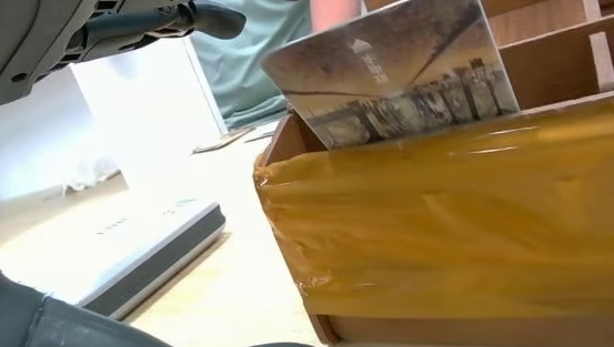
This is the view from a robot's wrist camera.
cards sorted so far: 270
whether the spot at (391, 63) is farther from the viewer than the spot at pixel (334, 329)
No
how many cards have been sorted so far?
270 cards
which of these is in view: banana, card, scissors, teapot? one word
Card
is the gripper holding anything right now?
No, it doesn't appear to be holding anything.
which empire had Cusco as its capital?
Cusco was the capital of the Inca Empire.
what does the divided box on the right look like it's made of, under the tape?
It looks like brown wood or fiberboard.
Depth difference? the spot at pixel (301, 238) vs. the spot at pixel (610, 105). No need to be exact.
52 millimetres
